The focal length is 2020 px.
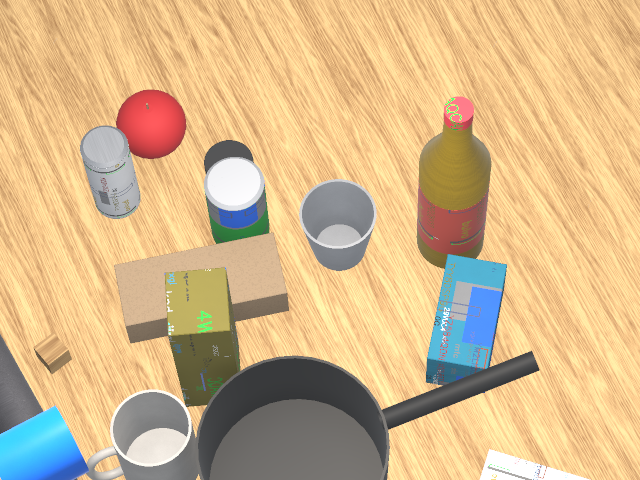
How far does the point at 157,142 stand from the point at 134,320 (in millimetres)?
219

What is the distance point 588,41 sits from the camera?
2406 millimetres

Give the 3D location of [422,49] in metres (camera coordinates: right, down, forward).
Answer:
(0.122, -0.227, 2.408)

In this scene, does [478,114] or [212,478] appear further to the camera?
[478,114]

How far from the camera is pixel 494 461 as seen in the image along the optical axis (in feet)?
7.093

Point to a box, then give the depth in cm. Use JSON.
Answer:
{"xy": [201, 332], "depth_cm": 203.9}

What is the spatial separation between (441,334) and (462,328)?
2.4 centimetres

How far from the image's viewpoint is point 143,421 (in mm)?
2177

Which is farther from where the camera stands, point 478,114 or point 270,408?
point 478,114

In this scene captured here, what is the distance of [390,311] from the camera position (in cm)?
226.3

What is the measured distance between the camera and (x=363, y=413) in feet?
7.098

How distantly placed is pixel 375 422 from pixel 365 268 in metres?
0.221

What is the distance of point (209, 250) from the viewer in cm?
224.6

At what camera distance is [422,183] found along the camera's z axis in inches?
84.29

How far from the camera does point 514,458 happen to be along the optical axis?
7.096ft

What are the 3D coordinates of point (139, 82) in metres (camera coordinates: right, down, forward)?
(-0.214, -0.187, 2.400)

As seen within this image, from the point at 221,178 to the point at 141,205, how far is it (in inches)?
6.36

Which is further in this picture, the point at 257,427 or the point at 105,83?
the point at 105,83

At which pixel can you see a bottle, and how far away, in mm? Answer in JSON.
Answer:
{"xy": [453, 188], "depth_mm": 2110}
